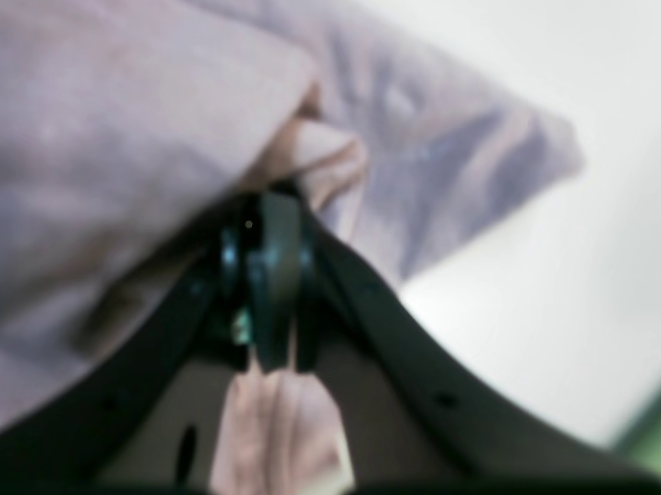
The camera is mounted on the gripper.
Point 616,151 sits 5.3 inches from the camera.
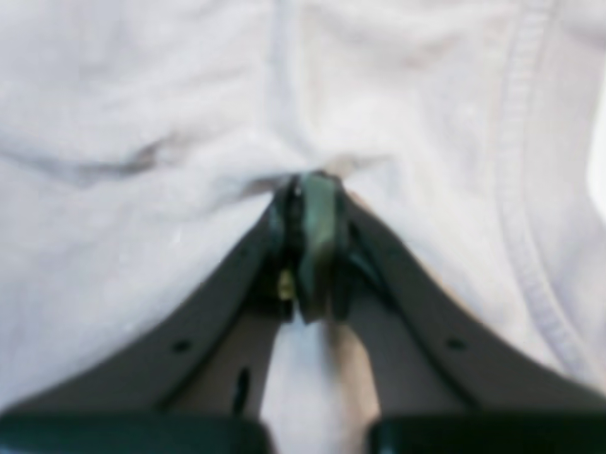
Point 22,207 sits 4.8 inches from the camera.
